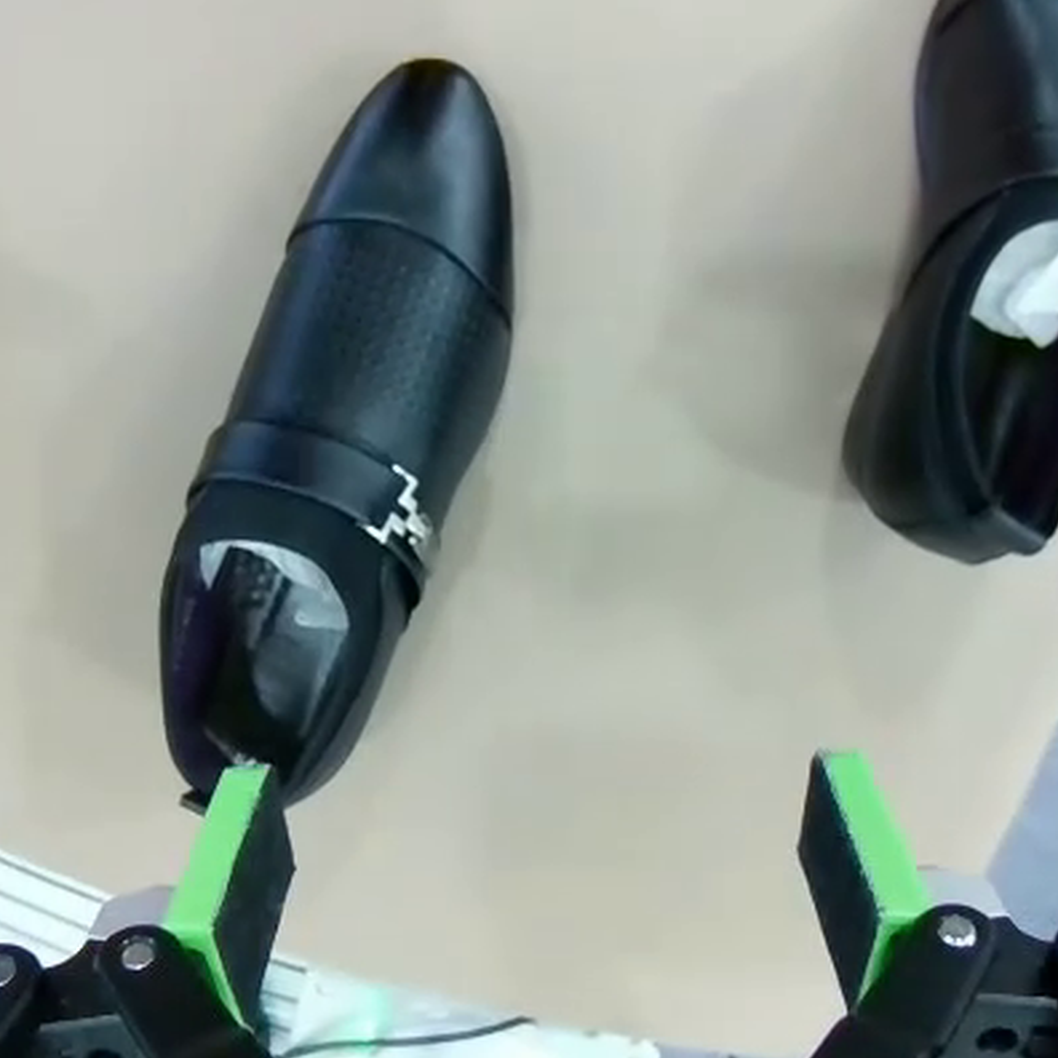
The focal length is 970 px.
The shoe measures 83 millimetres across.
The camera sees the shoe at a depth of 297 millimetres.
